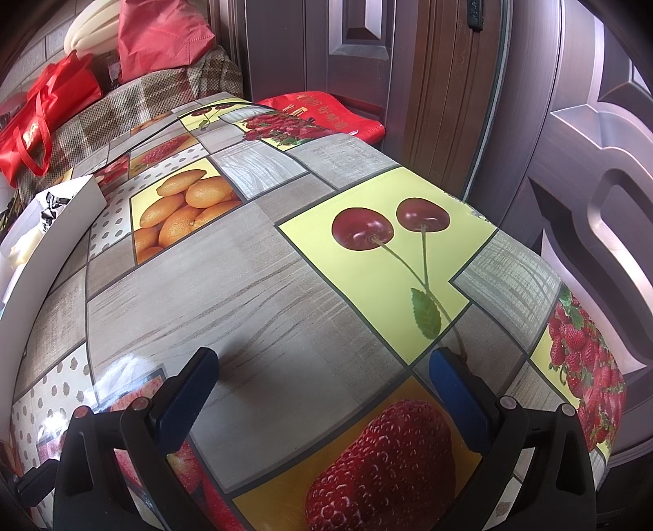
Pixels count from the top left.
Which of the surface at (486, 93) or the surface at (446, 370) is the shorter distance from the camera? The surface at (446, 370).
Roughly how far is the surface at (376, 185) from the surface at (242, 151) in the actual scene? 5.7 in.
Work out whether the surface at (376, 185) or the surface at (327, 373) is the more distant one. The surface at (376, 185).
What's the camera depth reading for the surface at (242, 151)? 9.0 in.
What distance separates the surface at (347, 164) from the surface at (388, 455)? 8.2 in.
